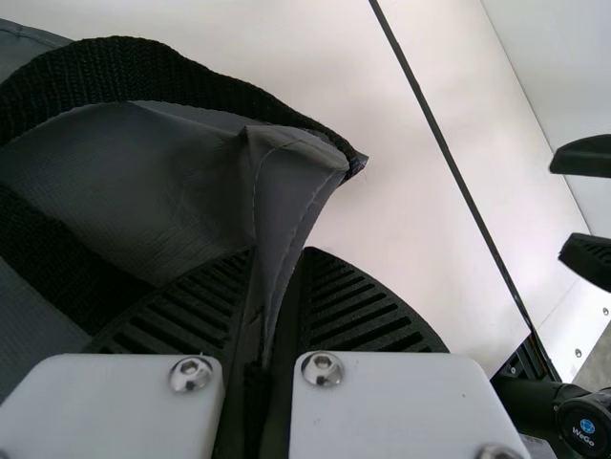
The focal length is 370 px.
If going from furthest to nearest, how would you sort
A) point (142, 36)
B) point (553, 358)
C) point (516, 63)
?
point (516, 63)
point (553, 358)
point (142, 36)

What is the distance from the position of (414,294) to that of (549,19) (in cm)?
57.8

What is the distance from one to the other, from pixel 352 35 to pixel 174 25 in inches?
9.84

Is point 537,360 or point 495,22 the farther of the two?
point 495,22

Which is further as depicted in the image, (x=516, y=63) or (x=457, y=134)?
(x=516, y=63)

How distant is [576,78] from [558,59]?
1.82 inches

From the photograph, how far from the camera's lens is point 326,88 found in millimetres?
475

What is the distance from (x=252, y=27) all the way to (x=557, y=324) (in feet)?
2.085

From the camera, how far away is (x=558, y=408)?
40.3 centimetres

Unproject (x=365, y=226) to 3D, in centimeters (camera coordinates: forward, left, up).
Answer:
(45.1, -7.2, -0.3)

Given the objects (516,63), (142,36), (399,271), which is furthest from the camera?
(516,63)

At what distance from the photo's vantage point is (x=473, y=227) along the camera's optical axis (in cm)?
54.6

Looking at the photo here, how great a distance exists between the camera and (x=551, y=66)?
68.0cm

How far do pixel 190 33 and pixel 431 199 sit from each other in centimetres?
36.6

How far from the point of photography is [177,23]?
1.304ft

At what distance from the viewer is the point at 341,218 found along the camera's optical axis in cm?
43.8

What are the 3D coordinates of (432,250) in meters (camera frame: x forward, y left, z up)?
(0.496, -0.170, -0.035)

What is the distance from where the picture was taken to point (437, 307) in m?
0.477

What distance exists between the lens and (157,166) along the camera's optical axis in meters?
0.224

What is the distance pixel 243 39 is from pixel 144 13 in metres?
0.108

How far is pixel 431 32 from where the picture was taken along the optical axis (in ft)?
2.028

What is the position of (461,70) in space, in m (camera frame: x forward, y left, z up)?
(0.633, -0.267, 0.262)

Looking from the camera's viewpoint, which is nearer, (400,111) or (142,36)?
(142,36)
